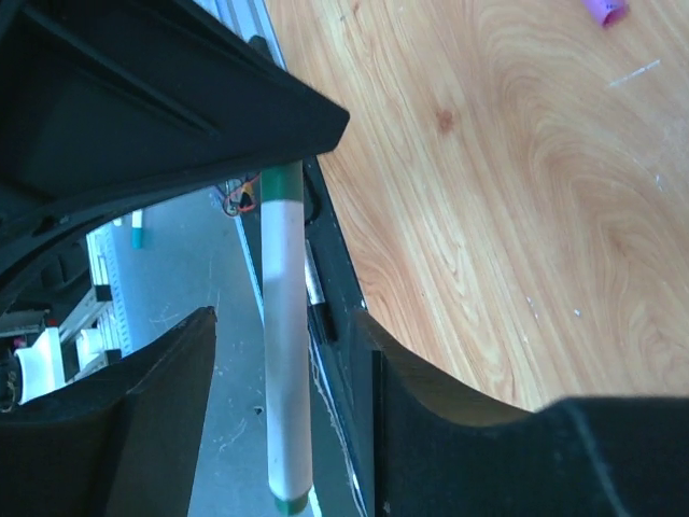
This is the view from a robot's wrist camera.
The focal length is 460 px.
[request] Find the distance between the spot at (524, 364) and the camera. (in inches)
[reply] around 11.0in
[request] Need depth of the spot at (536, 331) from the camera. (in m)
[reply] around 0.276m
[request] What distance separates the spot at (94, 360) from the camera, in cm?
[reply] around 73.3cm
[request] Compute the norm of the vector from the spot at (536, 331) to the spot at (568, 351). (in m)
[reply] around 0.019m
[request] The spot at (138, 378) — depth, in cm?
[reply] around 8.2cm
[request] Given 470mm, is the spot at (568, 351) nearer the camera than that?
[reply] yes
